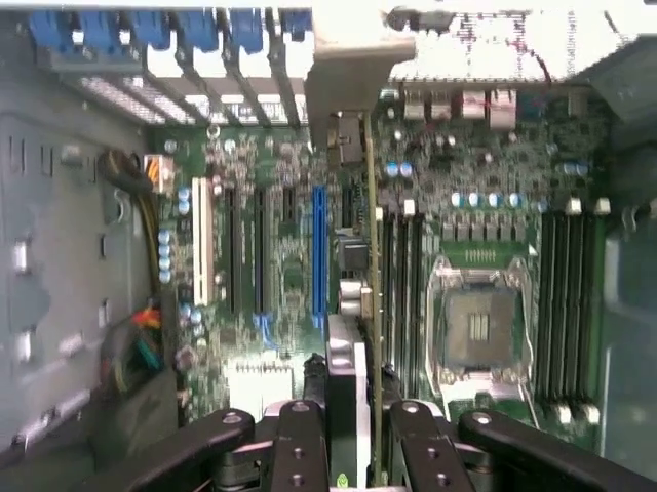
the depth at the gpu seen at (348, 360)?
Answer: 0.121 m
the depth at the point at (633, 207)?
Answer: 0.263 m
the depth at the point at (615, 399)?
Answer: 0.282 m
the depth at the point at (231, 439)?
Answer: 0.093 m
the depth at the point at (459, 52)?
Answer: 0.205 m
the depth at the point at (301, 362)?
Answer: 0.294 m
